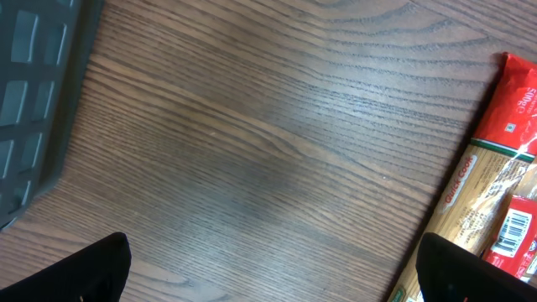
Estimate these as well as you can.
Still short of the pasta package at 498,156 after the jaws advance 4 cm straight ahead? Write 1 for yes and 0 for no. 1
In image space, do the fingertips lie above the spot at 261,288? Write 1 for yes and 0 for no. 1
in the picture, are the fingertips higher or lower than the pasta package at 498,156 lower
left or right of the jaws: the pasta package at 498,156 right
